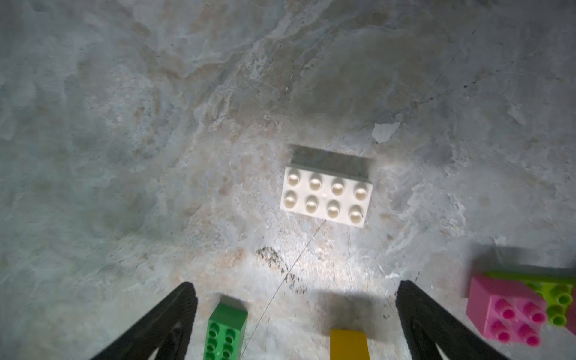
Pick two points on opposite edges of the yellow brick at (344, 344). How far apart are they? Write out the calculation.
Physical size ~ 3.1 cm
Endpoints: (330, 344), (367, 344)
Apparent size = 367 - 330 = 37 px
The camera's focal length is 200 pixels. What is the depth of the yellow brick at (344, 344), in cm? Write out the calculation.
Depth = focal length * physical size / apparent size = 200 * 3.1 / 37 = 16.8 cm
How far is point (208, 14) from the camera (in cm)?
14.9
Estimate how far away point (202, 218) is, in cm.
18.1
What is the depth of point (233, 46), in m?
0.15
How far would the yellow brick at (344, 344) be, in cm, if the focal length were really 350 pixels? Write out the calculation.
Depth = focal length * physical size / apparent size = 350 * 3.1 / 37 = 29.3 cm
